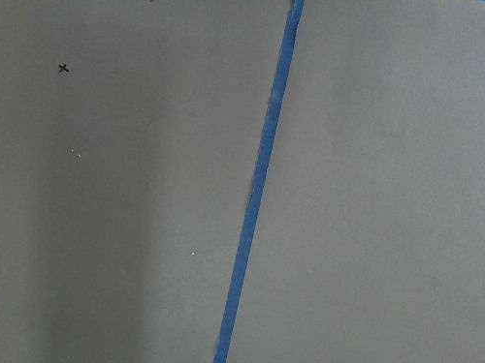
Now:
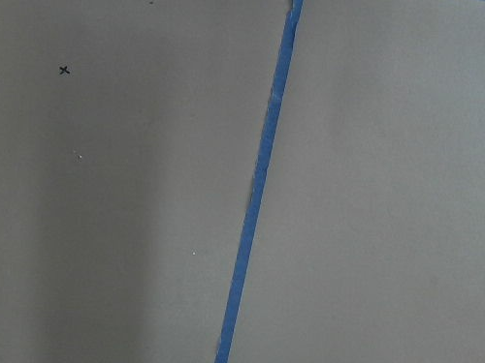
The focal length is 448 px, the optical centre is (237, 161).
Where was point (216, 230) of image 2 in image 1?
[215, 231]
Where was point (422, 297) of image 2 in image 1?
[421, 299]
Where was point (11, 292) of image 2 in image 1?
[8, 292]
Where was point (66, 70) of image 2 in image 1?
[65, 68]
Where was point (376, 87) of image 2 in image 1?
[377, 88]
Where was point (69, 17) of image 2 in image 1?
[68, 15]
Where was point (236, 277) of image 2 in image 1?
[235, 277]
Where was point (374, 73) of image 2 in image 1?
[376, 73]
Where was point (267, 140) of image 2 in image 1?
[267, 141]
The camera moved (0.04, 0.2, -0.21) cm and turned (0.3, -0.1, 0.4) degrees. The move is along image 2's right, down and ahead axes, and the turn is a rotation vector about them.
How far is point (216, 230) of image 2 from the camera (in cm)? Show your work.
Match in image 1: (215, 231)
Lens distortion: small
With the camera's turn undone = (215, 231) rotated by (-0.3, 0.1, -0.4) degrees = (216, 234)
Parallax in y = 234 - 230 = 4 px, too small to triangulate
Estimated depth ≈ 36.4 cm
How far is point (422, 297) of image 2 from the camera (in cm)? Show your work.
Match in image 1: (421, 299)
Lens distortion: small
With the camera's turn undone = (421, 299) rotated by (-0.3, 0.1, -0.4) degrees = (423, 300)
Parallax in y = 300 - 297 = 3 px, too small to triangulate
Estimated depth ≈ 37.5 cm
